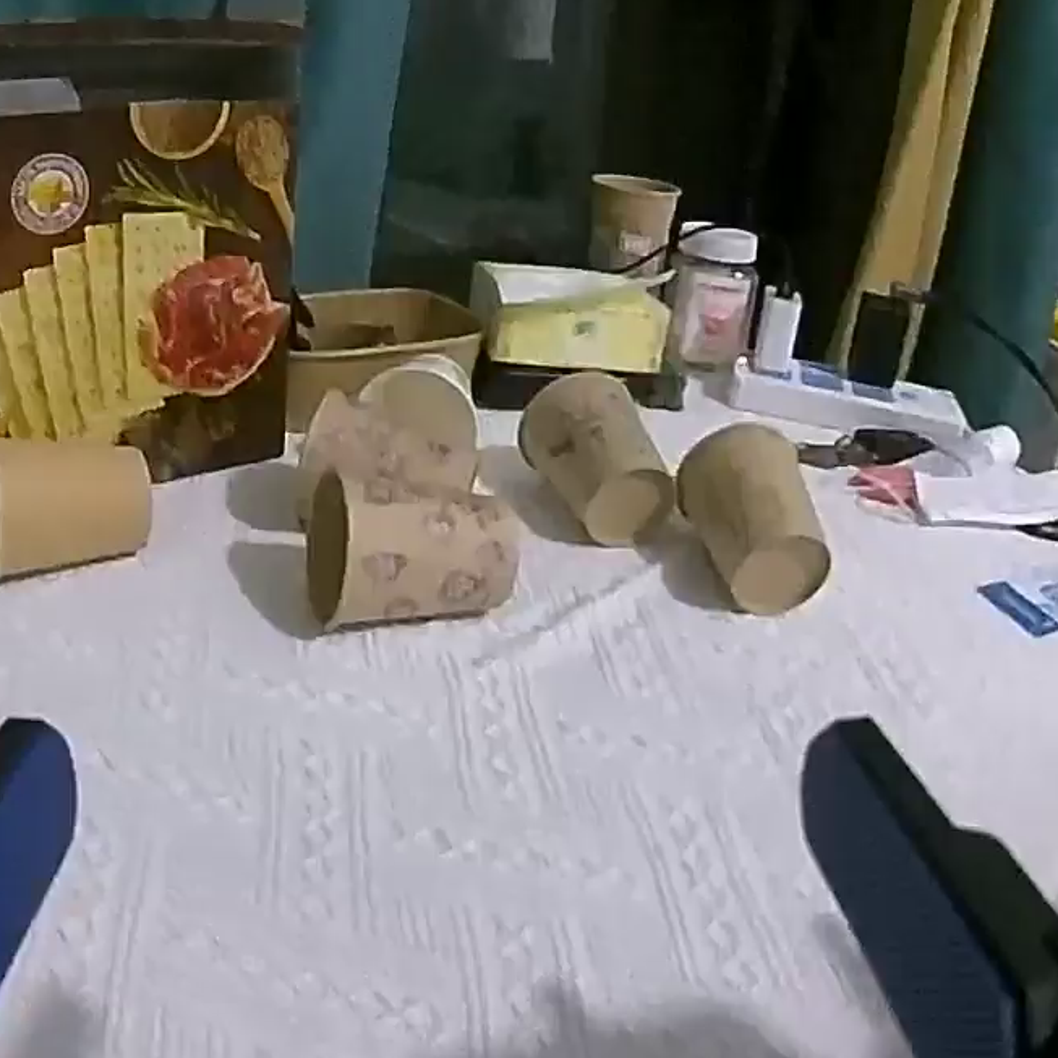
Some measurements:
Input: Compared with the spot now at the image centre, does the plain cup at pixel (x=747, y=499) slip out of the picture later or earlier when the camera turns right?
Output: later
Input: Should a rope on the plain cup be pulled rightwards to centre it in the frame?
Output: no
